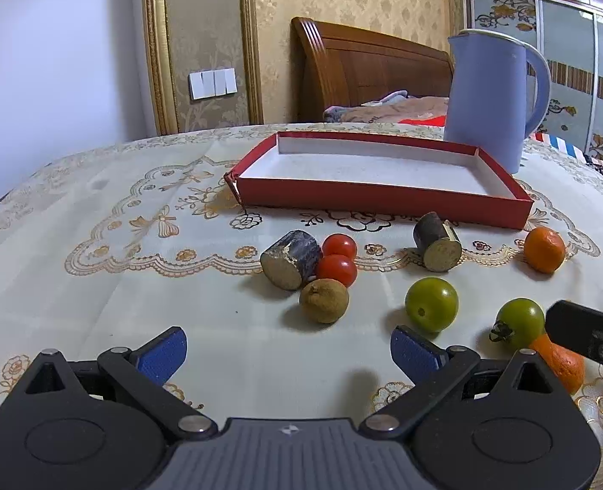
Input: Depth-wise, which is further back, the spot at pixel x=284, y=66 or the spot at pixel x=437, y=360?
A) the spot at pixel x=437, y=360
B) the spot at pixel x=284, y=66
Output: B
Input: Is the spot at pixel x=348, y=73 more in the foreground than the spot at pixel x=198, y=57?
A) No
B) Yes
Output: A
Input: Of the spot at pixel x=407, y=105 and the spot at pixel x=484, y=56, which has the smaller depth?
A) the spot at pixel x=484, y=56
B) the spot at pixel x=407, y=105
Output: A
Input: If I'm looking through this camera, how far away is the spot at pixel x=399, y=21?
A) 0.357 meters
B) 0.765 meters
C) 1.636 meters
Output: C
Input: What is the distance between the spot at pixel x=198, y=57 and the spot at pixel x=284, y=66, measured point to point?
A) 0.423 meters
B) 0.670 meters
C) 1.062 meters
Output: A
